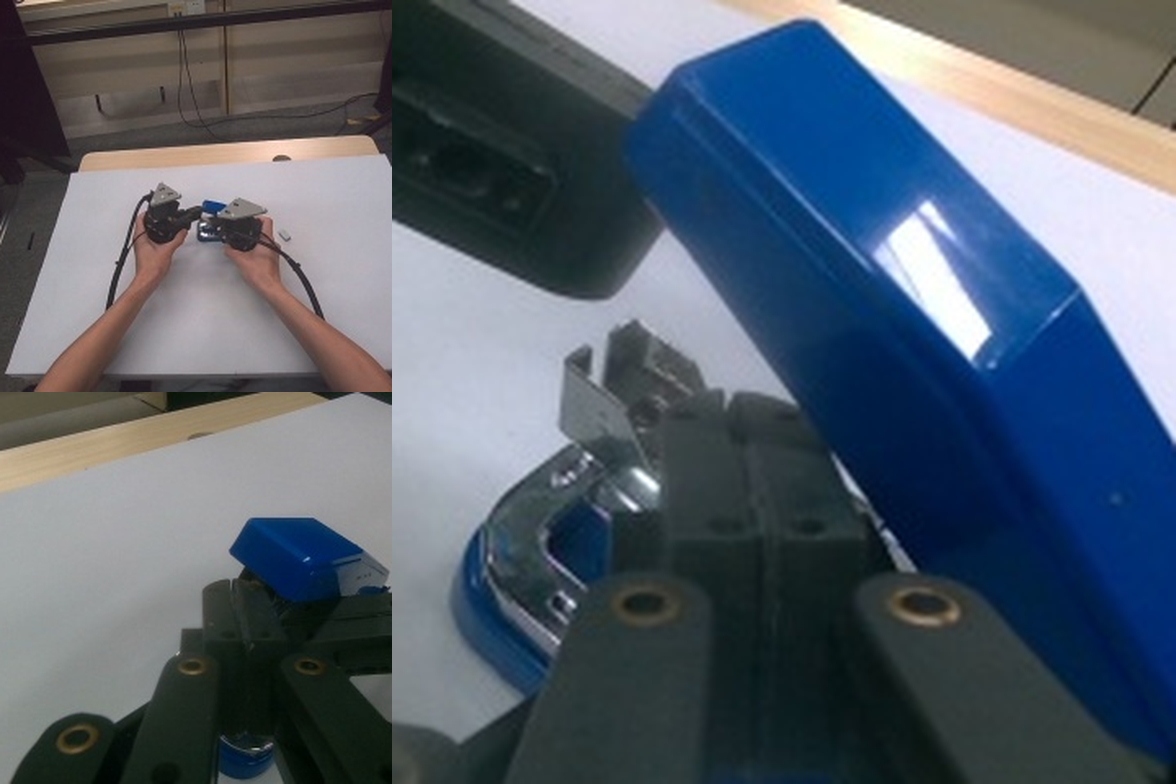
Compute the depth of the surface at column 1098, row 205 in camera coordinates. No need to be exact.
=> ~260 mm
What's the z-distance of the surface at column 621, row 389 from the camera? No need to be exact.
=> ~111 mm
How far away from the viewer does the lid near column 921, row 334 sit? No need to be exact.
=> ~74 mm
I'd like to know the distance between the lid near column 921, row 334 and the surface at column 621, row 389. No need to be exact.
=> ~50 mm
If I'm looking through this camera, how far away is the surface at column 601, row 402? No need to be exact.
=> ~111 mm
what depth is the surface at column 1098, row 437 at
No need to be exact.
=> ~81 mm
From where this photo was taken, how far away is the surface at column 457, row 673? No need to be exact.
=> ~123 mm
